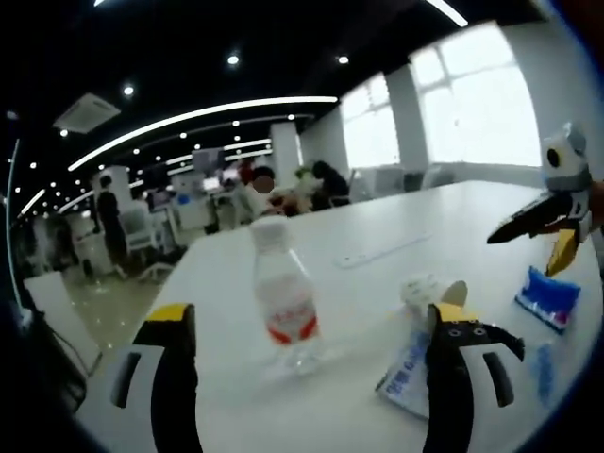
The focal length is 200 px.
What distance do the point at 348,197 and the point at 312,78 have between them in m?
2.561

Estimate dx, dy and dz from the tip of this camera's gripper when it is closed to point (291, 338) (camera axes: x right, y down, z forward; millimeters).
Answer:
(-14, 54, 32)

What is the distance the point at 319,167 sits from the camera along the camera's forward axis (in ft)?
8.641

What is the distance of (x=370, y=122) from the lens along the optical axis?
3.318 meters

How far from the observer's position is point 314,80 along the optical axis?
328.2 cm

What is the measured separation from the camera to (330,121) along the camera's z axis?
14.917ft

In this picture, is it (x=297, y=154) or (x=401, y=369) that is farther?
(x=297, y=154)

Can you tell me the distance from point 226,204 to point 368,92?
334.4 cm

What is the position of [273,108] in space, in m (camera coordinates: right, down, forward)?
(-0.917, -2.841, 4.407)

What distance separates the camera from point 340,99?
392.6cm

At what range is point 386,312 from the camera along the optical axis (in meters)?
0.256

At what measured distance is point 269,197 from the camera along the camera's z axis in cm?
243.5

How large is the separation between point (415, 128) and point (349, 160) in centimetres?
198.7

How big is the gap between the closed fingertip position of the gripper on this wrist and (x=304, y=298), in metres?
0.040

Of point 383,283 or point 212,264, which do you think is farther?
point 212,264

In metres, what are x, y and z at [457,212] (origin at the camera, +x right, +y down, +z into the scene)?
(0.584, -0.034, 0.637)

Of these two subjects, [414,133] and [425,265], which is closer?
[425,265]

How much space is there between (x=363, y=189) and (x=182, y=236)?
359.2 centimetres

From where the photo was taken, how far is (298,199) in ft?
7.939

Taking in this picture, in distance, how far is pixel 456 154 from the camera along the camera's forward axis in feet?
6.341

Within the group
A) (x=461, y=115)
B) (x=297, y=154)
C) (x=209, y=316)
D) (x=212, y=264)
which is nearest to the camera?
(x=209, y=316)

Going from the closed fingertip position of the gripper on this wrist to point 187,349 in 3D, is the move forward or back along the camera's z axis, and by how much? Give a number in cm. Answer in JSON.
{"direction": "back", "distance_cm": 6.5}

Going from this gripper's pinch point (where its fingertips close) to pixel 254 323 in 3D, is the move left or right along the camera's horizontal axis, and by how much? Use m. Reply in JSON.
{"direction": "left", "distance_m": 0.084}

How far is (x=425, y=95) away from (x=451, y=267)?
2860 mm

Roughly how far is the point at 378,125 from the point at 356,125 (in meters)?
0.703

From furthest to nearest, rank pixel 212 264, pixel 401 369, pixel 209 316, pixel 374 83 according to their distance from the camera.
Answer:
pixel 374 83 → pixel 212 264 → pixel 209 316 → pixel 401 369

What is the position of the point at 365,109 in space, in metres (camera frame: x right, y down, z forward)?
(1.075, -2.140, 3.326)
